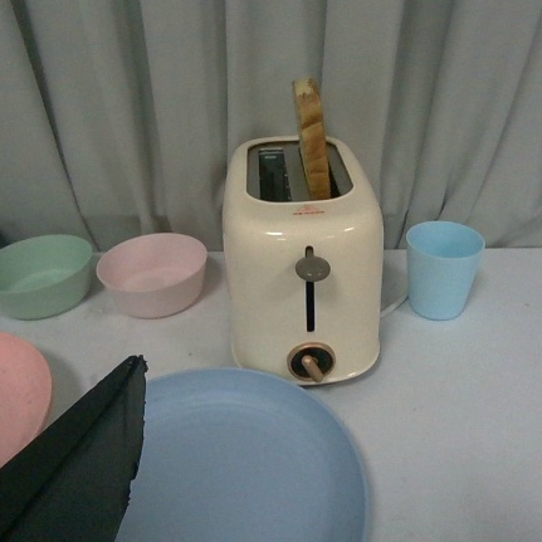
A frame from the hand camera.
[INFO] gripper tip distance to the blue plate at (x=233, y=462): 31.0 centimetres.
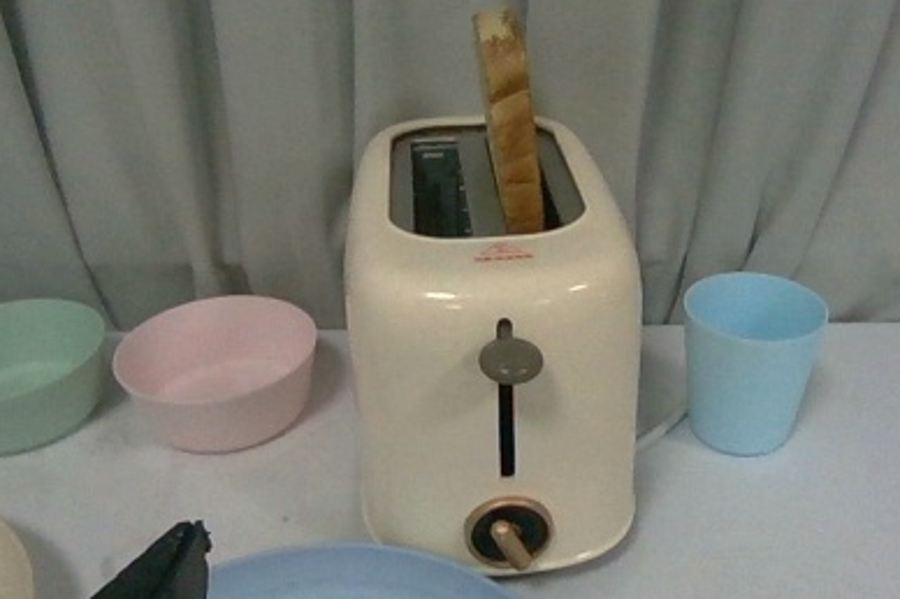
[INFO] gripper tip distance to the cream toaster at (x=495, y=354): 25.8 centimetres.
